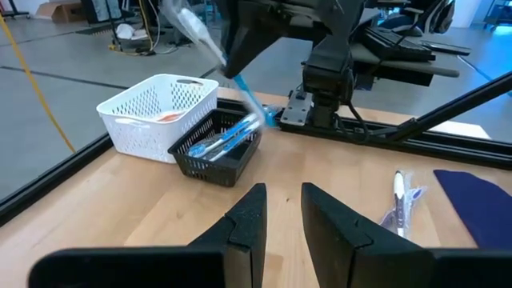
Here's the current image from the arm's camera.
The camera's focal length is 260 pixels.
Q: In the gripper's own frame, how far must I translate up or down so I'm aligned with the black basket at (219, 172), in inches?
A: down 4.2 in
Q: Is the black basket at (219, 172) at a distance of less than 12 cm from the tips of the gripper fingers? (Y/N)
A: N
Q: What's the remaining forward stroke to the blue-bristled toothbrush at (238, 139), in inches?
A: around 12.2 in
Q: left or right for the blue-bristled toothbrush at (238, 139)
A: left
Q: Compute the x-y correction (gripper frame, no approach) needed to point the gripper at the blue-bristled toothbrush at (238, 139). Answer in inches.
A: left 1.7 in, then down 3.2 in
